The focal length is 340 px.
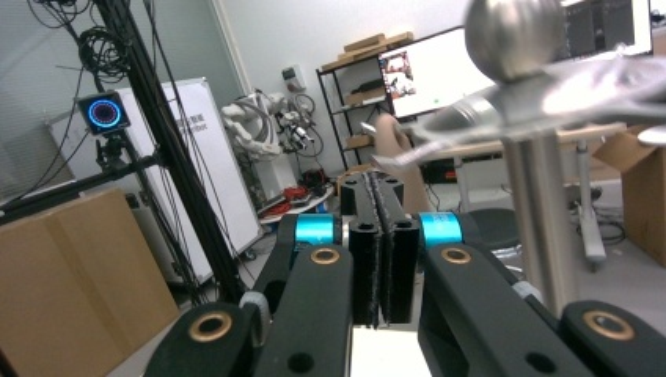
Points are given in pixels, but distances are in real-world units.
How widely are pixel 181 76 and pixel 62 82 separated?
0.919 meters

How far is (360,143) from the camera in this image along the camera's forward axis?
125.68 inches

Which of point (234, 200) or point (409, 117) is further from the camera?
point (234, 200)

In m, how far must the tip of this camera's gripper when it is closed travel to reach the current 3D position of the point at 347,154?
3.355

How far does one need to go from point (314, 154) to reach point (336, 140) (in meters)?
0.297

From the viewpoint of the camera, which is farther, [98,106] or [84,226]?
[84,226]

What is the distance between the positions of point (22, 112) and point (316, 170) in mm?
2270

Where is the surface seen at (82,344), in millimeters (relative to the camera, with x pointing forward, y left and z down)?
(1702, 1260, 787)

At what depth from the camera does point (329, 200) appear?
3117 mm

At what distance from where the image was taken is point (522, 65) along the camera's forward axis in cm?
11.3

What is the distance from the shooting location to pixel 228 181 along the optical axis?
8.377ft

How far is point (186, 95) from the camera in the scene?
2283 mm

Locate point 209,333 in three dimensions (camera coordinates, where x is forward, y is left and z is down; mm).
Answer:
(54, 19, 23)

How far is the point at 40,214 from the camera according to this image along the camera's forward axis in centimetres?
172.5

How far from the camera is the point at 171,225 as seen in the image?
1589 millimetres

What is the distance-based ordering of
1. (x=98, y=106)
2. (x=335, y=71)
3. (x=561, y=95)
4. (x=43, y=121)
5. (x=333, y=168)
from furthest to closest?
(x=333, y=168) > (x=335, y=71) > (x=43, y=121) > (x=98, y=106) > (x=561, y=95)

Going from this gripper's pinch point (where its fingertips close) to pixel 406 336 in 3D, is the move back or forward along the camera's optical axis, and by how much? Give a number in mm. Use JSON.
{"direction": "forward", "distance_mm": 443}

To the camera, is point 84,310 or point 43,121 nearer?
point 84,310

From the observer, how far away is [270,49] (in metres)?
3.465

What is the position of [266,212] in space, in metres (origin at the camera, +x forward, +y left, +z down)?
(3.063, 0.597, 0.219)

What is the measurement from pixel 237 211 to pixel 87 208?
98.5 centimetres

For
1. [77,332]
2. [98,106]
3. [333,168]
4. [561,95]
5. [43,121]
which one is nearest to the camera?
[561,95]

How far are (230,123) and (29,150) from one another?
4.451 feet

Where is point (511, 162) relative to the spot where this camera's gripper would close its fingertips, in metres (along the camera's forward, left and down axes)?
(0.018, -0.059, -0.018)

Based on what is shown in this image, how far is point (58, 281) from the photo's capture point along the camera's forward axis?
165.9 cm

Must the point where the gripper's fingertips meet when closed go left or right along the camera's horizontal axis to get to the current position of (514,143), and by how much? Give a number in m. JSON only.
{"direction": "right", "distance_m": 0.058}

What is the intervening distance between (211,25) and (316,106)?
1.356m
